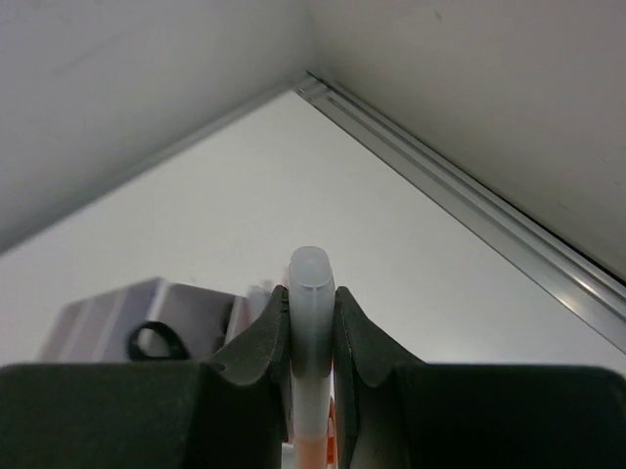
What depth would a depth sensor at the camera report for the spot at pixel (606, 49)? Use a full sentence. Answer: Looking through the camera, the spot at pixel (606, 49) is about 29.3 cm away.
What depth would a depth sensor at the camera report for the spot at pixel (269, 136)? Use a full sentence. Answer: Looking through the camera, the spot at pixel (269, 136) is about 55.2 cm away.
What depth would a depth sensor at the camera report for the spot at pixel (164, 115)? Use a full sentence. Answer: Looking through the camera, the spot at pixel (164, 115) is about 58.1 cm away.
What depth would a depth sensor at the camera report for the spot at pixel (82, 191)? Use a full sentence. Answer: Looking through the camera, the spot at pixel (82, 191) is about 57.8 cm away.
